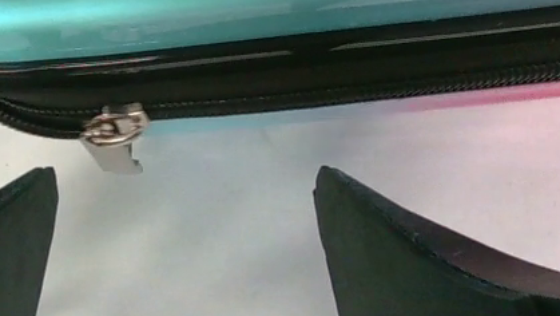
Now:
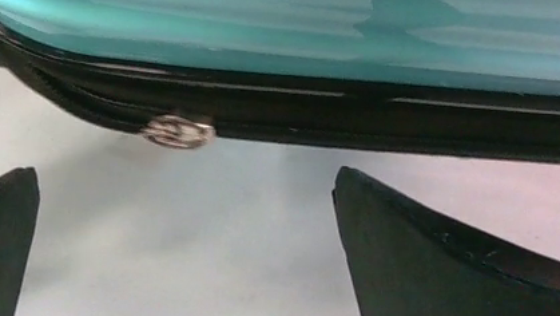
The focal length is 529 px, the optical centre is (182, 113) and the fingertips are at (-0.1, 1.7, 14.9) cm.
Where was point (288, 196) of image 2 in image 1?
[277, 186]
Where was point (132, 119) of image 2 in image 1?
[73, 126]
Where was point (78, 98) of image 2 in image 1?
[16, 113]
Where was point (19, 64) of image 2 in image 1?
out of view
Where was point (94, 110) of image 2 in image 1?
[34, 122]
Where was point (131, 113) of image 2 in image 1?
[69, 119]
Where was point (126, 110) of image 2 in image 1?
[63, 117]
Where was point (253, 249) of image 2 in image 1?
[252, 245]
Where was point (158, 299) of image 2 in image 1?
[168, 310]
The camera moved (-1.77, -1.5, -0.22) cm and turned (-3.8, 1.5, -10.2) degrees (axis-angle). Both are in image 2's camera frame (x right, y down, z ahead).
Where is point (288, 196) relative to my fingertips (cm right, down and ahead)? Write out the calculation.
Match in image 1: (277, 186)
Lens distortion: small
Corrected for the turn = (277, 186) rotated by (3.8, -1.5, 10.2) degrees = (251, 165)
Shift in x = 251 - 288 = -37 px
Pixels from centre = 251 - 182 = 69 px
Depth = (focal length * move right - pixels from centre * move ahead) / shift = (529 * (-1.77) - 69 * (-0.22)) / (-37) = (-936.33 - (-15.18)) / (-37) = -921.15 / (-37) = 24.9 cm
Right of the camera = (x - centre x) * depth / focal length = (288 - 182) * 24.9 / 529 = 5.0 cm
Down from the camera = (y - centre y) * depth / focal length = (196 - 113) * 24.9 / 529 = 3.9 cm
From the fingertips = (right, down, depth) - fingertips = (5.0, 3.9, 24.9) - (-0.1, 1.7, 14.9) = (5.1, 2.2, 10.0) cm
Would the fingertips close on that exact spot? no
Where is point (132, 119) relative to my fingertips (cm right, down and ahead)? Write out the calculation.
Match in image 1: (73, 126)
Lens distortion: small
Corrected for the turn = (73, 126) rotated by (3.8, -1.5, 10.2) degrees = (61, 70)
Shift in x = 61 - 132 = -71 px
Pixels from centre = 61 - 182 = -121 px
Depth = (focal length * move right - pixels from centre * move ahead) / shift = (529 * (-1.77) - (-121) * (-0.22)) / (-71) = (-936.33 - 26.62) / (-71) = -962.95 / (-71) = 13.6 cm
Right of the camera = (x - centre x) * depth / focal length = (132 - 182) * 13.6 / 529 = -1.3 cm
Down from the camera = (y - centre y) * depth / focal length = (119 - 113) * 13.6 / 529 = 0.2 cm
From the fingertips = (right, down, depth) - fingertips = (-1.3, 0.2, 13.6) - (-0.1, 1.7, 14.9) = (-1.2, -1.5, -1.3) cm
Would the fingertips close on that exact spot? no
